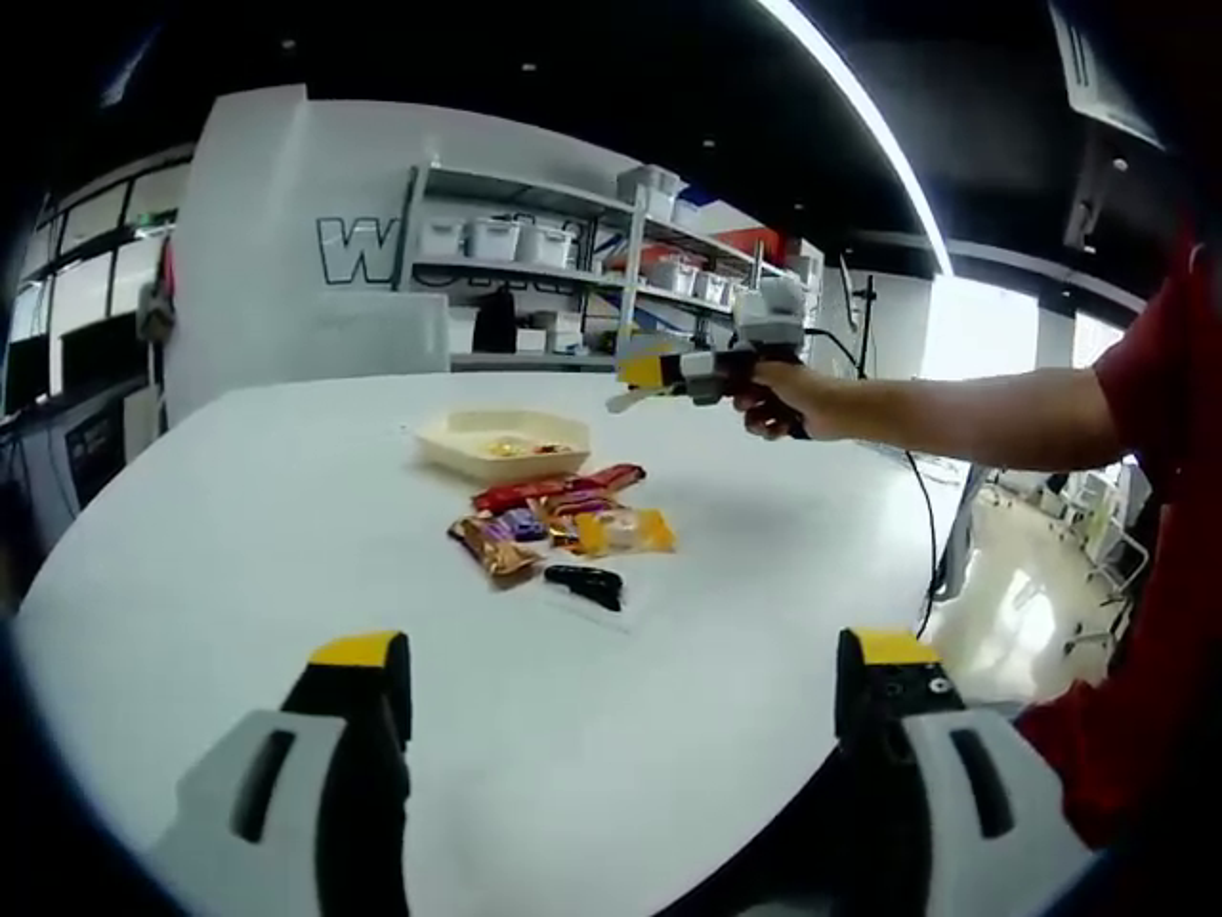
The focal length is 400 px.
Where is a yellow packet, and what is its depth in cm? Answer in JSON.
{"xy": [617, 530], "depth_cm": 30.1}
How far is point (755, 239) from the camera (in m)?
3.915
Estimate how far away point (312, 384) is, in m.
0.814
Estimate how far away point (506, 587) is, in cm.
23.9
